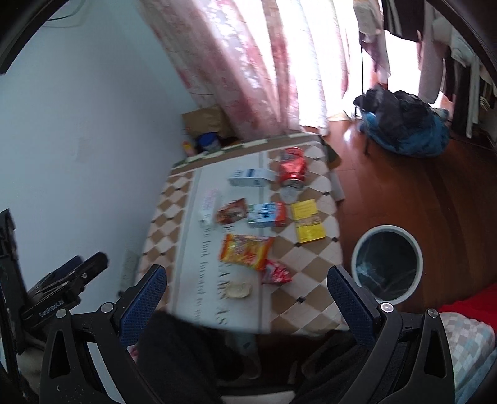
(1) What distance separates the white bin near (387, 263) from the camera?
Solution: The camera is 58.0 cm from the white bin near (387, 263).
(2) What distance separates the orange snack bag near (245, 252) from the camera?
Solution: The camera is 42.6 cm from the orange snack bag near (245, 252).
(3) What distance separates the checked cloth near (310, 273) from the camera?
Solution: The camera is 36.5 cm from the checked cloth near (310, 273).
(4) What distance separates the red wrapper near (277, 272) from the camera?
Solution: The camera is 35.8 cm from the red wrapper near (277, 272).
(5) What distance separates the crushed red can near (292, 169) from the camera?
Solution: The camera is 44.7 cm from the crushed red can near (292, 169).
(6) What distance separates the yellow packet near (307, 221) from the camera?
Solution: The camera is 41.6 cm from the yellow packet near (307, 221).
